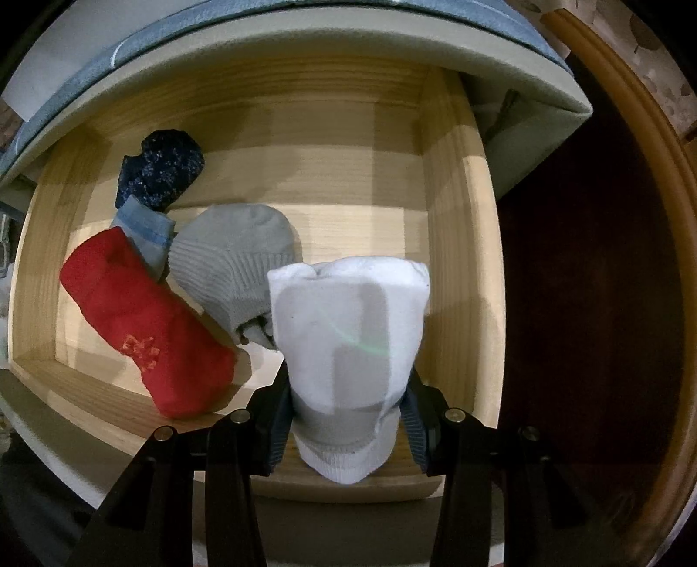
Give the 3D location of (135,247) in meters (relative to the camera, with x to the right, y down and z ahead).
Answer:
(-0.142, -0.035, 0.138)

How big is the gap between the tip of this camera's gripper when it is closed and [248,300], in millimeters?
67

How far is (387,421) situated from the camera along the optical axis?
0.316ft

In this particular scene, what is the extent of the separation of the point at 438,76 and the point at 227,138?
18.4cm

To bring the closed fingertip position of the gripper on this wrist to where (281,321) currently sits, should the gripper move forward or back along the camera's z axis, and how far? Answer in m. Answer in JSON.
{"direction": "back", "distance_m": 0.033}

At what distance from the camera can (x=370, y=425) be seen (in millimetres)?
93

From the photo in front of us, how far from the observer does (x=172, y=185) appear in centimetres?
16.5

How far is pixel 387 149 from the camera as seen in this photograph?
196mm

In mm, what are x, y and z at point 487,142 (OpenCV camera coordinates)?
(84, -94, 128)

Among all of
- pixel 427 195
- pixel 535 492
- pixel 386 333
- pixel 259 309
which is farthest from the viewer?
pixel 427 195

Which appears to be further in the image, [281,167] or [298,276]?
[281,167]

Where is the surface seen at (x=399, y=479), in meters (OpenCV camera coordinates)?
(0.025, 0.088, 0.111)

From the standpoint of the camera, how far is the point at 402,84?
0.556ft

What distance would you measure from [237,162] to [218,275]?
0.376 ft

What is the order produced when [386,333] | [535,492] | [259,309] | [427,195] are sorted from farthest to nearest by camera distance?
[427,195], [259,309], [386,333], [535,492]

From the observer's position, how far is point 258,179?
19.2 cm

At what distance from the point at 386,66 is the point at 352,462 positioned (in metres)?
0.252

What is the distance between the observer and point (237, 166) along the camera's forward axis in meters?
0.193

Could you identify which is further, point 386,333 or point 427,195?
point 427,195

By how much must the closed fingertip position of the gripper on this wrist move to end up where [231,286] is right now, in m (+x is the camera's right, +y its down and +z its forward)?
(-0.066, -0.044, 0.013)

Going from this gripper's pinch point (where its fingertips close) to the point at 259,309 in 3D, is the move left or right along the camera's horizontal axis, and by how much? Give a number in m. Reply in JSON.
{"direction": "left", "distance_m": 0.049}

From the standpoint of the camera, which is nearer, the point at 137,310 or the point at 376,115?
the point at 137,310

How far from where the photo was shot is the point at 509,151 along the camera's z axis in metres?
0.120

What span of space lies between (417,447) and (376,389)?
25 mm

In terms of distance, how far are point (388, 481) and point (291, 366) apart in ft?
0.253

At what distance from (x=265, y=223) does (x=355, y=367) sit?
0.360 feet

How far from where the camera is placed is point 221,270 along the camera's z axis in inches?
5.67
